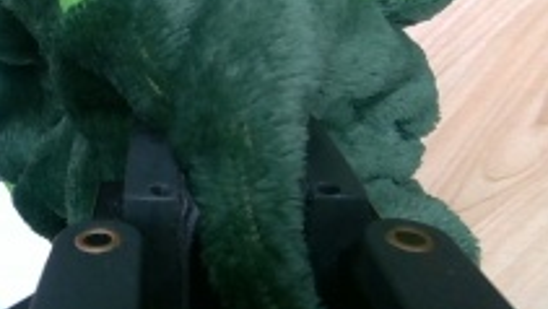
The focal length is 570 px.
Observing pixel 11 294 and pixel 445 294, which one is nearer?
pixel 445 294

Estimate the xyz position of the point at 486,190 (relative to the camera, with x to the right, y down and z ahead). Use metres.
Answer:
(0.111, 0.019, 0.332)

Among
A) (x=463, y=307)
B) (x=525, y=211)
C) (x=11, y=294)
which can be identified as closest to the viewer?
(x=463, y=307)

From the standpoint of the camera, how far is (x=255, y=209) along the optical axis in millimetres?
71

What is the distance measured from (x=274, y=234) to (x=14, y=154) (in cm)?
8.2

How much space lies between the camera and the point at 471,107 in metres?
0.336

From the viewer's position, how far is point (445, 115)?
33.4 centimetres

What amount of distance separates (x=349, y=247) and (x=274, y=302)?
0.044 ft

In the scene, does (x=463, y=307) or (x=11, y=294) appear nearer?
(x=463, y=307)

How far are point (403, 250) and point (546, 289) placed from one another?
29.0 centimetres

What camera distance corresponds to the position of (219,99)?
0.246ft

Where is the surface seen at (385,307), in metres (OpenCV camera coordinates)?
(0.012, 0.017, 0.067)

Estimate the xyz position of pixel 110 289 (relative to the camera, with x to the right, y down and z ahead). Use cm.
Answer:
(-1.8, 1.5, 6.1)

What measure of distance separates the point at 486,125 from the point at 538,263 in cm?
7.6

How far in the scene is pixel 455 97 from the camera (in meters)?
0.336

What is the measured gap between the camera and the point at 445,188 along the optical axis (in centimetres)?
32.9

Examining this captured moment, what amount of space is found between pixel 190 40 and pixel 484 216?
283 mm

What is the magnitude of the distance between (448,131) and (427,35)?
56 mm

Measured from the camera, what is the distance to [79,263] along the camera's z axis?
6.4 centimetres

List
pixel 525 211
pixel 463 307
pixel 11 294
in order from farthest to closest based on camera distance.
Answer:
pixel 525 211, pixel 11 294, pixel 463 307

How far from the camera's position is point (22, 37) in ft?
0.377

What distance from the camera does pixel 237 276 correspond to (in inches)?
2.87
